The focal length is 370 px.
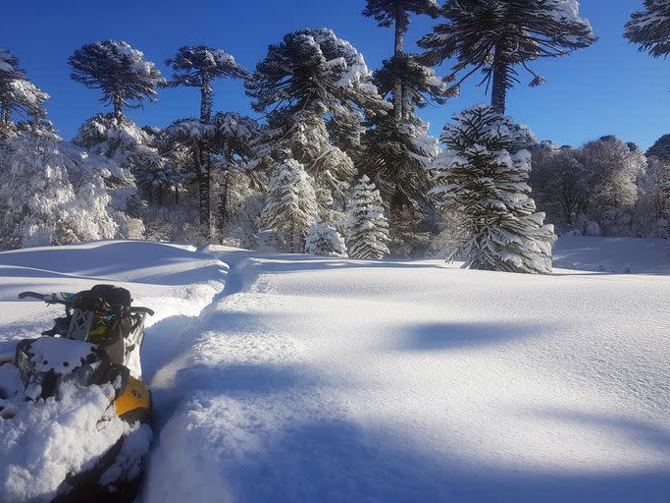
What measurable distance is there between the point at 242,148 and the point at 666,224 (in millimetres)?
25934

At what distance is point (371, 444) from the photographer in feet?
5.44

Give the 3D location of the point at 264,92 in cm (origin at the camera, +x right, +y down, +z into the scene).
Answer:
(-355, -793, 1825)

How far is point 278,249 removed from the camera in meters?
19.2

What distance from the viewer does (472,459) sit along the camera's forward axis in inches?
60.9

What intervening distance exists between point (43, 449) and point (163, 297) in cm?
398

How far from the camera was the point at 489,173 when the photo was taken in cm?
857

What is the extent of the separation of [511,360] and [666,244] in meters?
21.9

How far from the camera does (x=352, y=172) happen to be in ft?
59.8

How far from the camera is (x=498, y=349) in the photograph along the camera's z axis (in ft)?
9.16

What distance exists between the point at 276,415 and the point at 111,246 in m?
10.7

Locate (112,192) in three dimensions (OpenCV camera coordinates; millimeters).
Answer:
(-10712, -2853, 17306)

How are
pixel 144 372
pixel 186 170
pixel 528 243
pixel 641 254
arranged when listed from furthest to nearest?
pixel 186 170 → pixel 641 254 → pixel 528 243 → pixel 144 372

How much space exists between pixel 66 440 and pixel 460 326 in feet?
9.63

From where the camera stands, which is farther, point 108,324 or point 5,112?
point 5,112

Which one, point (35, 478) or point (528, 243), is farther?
point (528, 243)

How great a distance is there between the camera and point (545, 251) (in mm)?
8391

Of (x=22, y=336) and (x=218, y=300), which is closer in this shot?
(x=22, y=336)

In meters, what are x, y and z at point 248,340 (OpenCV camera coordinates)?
(-0.73, 0.74, 3.05)

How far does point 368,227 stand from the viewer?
598 inches

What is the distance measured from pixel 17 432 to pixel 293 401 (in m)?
1.25

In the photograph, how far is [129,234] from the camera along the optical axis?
1816cm

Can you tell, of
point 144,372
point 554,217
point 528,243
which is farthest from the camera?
point 554,217
